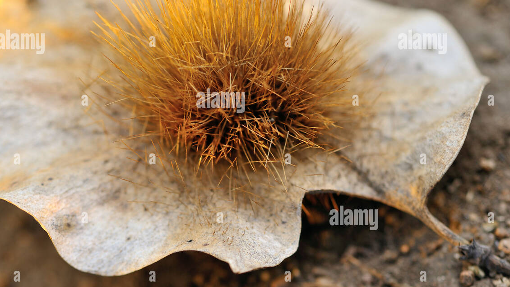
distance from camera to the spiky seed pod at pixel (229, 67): 10 cm.
